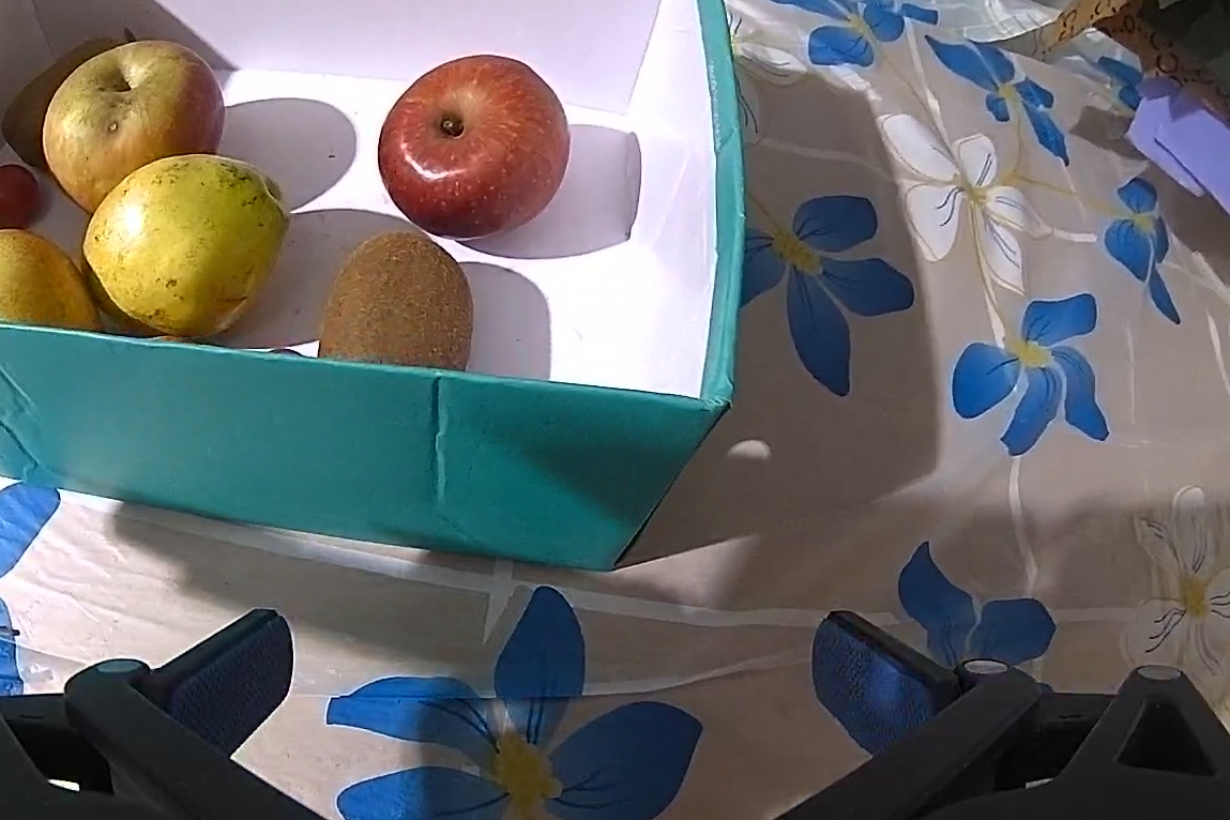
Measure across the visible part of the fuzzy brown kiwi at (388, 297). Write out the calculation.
Real span ≈ 4.5 cm
Edge pixels: (330, 293), (472, 304)
Apparent span = √((472 − 330)² + (304 − 293)²) = 142 px
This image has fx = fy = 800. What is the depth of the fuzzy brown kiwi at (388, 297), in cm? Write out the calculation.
Depth = focal length × real span ÷ apparent span = 800 × 4.5 ÷ 142 = 25.4 cm
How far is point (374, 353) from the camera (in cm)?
22.9
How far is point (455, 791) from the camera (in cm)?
21.0
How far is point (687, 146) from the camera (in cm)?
22.4
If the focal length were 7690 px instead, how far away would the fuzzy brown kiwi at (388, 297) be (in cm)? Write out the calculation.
Depth = focal length × real span ÷ apparent span = 7690 × 4.5 ÷ 142 = 243.7 cm
